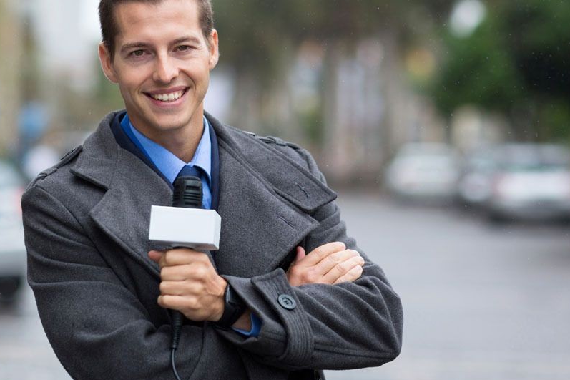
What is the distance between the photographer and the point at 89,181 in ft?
8.34

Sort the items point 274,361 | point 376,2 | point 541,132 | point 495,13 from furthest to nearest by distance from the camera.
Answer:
point 376,2, point 541,132, point 495,13, point 274,361

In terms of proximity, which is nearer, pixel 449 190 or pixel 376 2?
pixel 449 190

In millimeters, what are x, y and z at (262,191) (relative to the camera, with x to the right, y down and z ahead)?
(-50, 3, 2647)

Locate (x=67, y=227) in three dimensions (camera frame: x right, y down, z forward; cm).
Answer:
(-46, 8, 249)

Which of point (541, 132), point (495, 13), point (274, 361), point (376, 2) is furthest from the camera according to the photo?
point (376, 2)

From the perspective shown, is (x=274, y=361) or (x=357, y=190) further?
(x=357, y=190)

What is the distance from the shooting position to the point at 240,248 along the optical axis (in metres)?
2.57

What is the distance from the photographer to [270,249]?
2.59m

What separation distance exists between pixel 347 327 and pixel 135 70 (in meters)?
0.73

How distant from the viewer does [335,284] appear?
8.67ft

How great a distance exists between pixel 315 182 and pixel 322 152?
7119cm

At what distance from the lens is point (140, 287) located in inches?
98.5

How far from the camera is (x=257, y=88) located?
7515cm

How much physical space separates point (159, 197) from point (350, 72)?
220ft

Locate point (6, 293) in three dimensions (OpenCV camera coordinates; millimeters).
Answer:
(-2988, 1114, 12718)

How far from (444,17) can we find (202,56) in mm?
43829

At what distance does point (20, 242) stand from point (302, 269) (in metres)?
10.1

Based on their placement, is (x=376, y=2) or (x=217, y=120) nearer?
(x=217, y=120)

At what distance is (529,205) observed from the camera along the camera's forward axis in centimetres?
2545

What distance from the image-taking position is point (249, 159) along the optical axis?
9.00 feet

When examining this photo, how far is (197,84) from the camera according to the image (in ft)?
8.67

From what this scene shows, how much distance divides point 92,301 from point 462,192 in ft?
99.9
